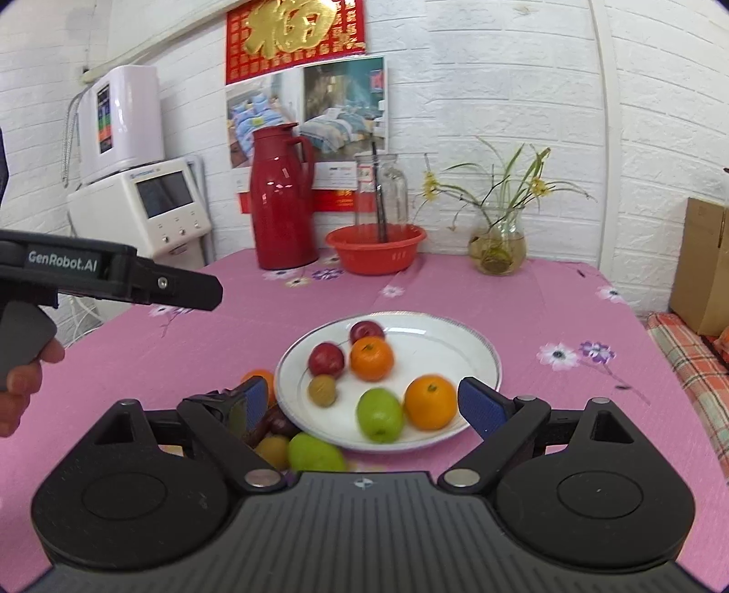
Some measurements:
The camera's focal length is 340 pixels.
Depth to pixel (311, 272), please.
a. 0.641 m
b. 1.706 m
c. 1.045 m
Answer: a
How far is pixel (150, 164) away from pixel (125, 79)?
a. 0.248 m
b. 0.444 m
c. 0.795 m
d. 1.423 m
Answer: a
distance from camera to pixel (125, 79)?
a. 0.538 m
b. 0.342 m
c. 0.217 m
Answer: a
